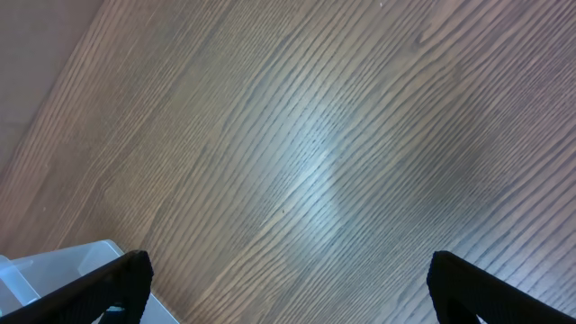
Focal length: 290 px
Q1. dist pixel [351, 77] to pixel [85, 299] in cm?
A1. 30.7 cm

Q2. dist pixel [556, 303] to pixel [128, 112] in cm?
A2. 53.3 cm

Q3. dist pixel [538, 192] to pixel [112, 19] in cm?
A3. 54.8 cm

